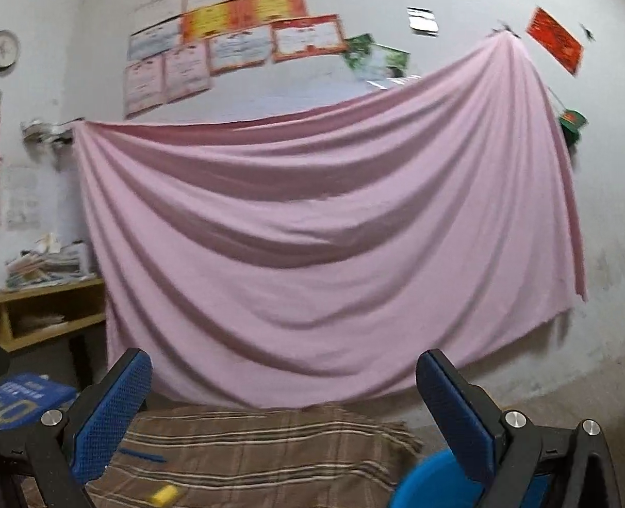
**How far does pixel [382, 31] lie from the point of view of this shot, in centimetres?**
About 99.2 cm.

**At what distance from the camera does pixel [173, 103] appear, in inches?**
Estimated at 41.2 in.

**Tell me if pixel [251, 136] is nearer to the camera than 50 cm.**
Nope.

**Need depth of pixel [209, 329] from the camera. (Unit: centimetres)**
The camera is 94.3 cm from pixel [209, 329].

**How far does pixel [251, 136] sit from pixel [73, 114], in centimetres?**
Roughly 96.5 cm in a straight line.

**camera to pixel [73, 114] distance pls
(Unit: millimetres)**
Estimated at 1071 mm.

